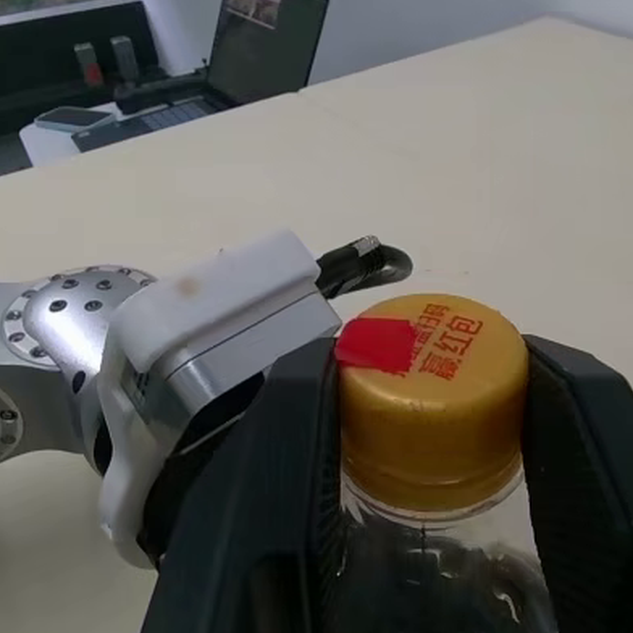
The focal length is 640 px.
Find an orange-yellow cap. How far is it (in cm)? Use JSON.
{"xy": [430, 431], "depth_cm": 8.2}
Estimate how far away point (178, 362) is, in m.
0.122
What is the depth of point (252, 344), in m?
0.127
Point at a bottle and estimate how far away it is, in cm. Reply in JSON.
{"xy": [438, 598], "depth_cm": 10.2}
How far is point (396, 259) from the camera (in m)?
0.187
